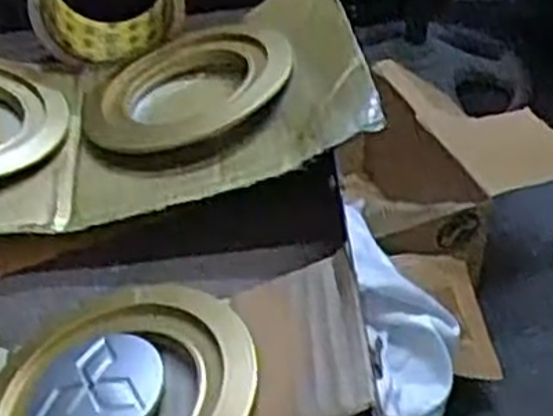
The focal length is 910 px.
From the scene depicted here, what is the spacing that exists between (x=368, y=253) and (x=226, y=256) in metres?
0.212

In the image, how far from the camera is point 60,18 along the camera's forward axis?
22.27 inches

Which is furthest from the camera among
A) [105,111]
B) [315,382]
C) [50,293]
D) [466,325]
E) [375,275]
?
[466,325]

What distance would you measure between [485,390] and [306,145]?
0.755 m

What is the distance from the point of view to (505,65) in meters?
1.615

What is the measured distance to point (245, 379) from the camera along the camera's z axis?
34.7cm

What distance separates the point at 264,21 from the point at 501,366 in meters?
0.717

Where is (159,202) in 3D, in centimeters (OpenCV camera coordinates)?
(-5.7, -0.3, 44.2)

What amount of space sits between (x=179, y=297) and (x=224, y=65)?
0.579ft

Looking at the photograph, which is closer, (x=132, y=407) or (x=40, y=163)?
(x=132, y=407)

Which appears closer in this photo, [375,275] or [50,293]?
[50,293]

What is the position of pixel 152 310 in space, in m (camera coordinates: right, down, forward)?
(-0.053, 0.044, 0.387)

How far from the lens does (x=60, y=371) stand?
14.42 inches

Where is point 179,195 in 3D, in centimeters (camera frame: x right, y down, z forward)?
(-4.8, -0.6, 44.1)

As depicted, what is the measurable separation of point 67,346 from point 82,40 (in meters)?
0.253

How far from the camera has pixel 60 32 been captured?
0.563m

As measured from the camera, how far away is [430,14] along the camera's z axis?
1874 mm

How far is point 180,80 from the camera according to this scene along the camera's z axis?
0.526 m

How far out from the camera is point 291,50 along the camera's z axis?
0.496 m

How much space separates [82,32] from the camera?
0.575 meters

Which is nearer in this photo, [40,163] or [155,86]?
[40,163]

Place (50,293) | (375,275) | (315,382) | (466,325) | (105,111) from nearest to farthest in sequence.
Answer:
1. (315,382)
2. (50,293)
3. (105,111)
4. (375,275)
5. (466,325)
